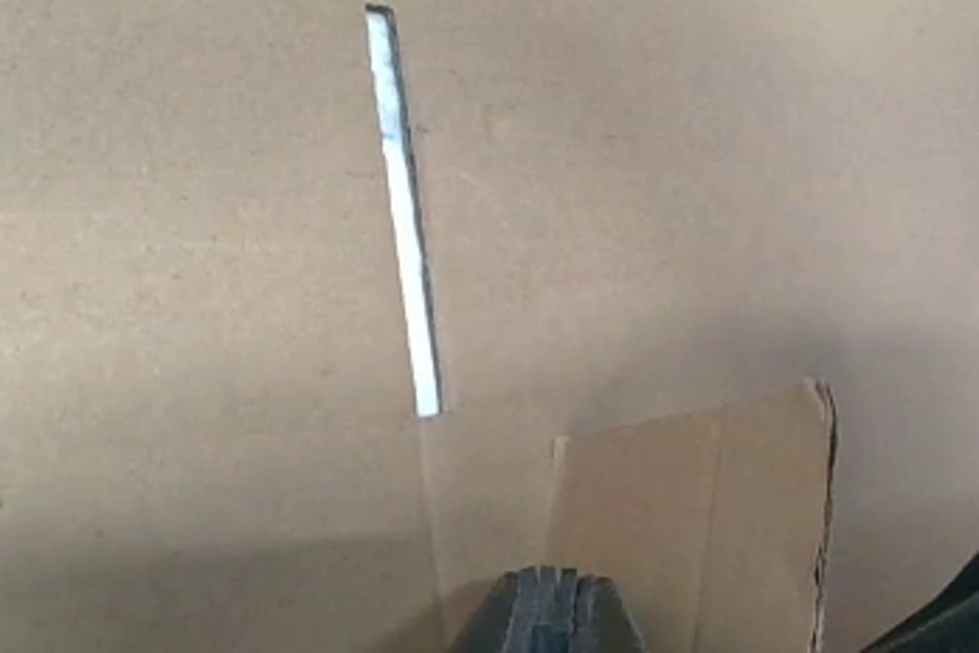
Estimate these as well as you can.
**Question:** Approach-axis distance from fingertips to the box seen at 862,97, please.
A. 7.2 centimetres B. 12.8 centimetres
**Answer:** B.

**Question:** I need to center on the box seen at 862,97. Shift left or right?
A. right B. left
**Answer:** A.

